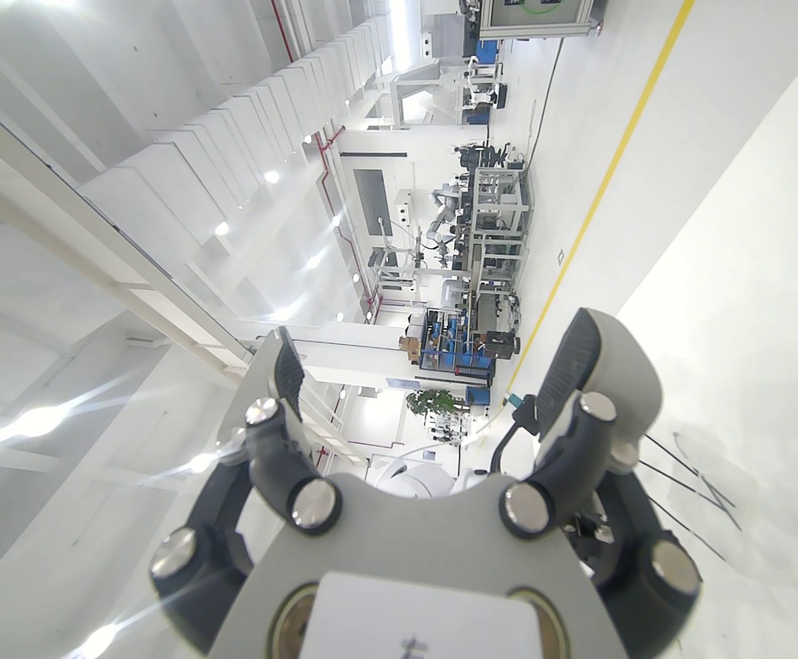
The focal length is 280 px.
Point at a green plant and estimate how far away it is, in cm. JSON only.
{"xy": [436, 401], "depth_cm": 597.0}
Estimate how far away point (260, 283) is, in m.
5.792
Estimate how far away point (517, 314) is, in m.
4.245
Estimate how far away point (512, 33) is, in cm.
218.6
